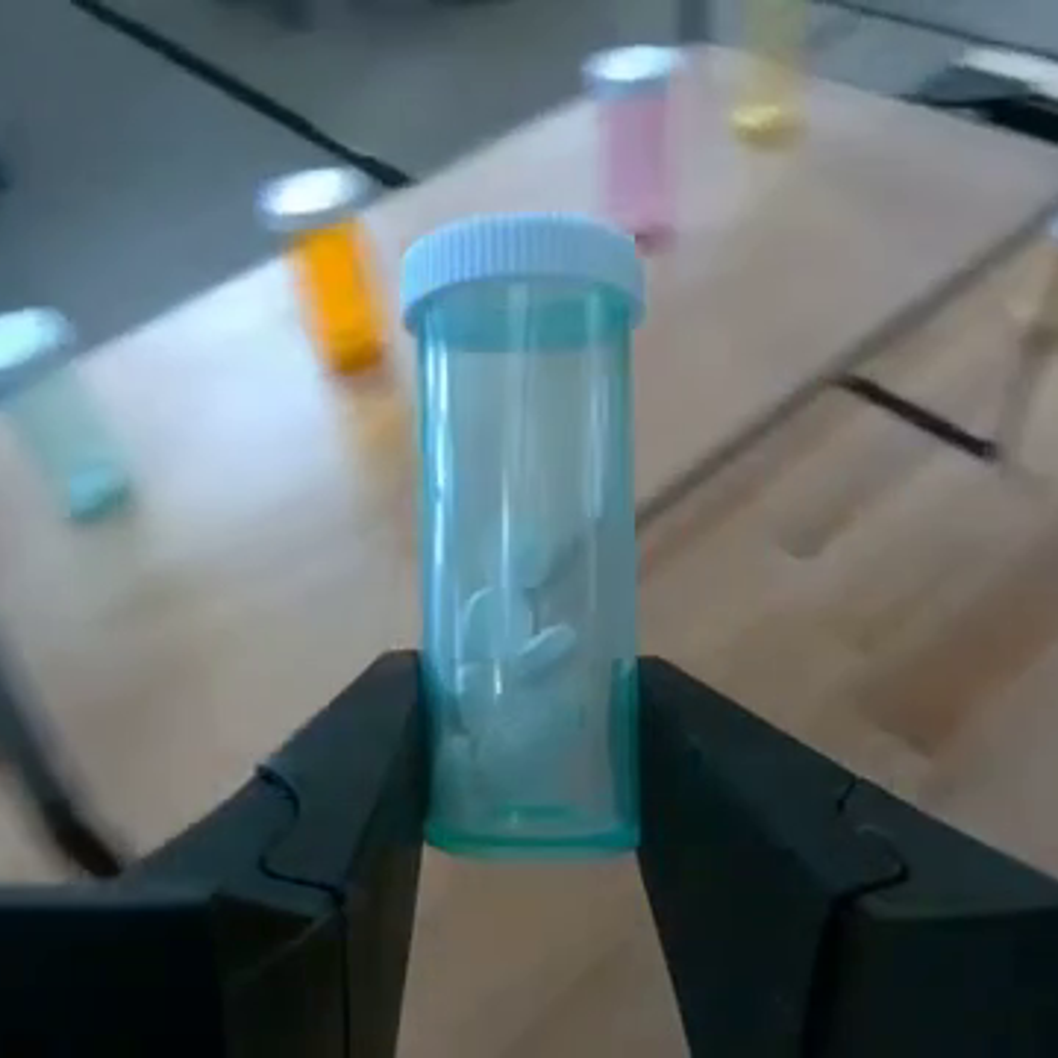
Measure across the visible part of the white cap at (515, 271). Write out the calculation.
Actual size ≈ 2.6 cm
Opposite edges: (400, 274), (641, 268)
Size in pixels = √((641 - 400)² + (274 - 268)²) = 241 px
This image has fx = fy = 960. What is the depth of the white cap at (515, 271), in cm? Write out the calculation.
Distance from the camera = focal length × actual size / size in pixels = 960 × 2.6 / 241 = 10.4 cm
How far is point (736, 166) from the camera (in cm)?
37.3
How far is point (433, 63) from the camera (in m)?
2.89
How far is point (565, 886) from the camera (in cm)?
34.6
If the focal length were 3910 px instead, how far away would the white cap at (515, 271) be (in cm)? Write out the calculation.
Distance from the camera = focal length × actual size / size in pixels = 3910 × 2.6 / 241 = 42.2 cm
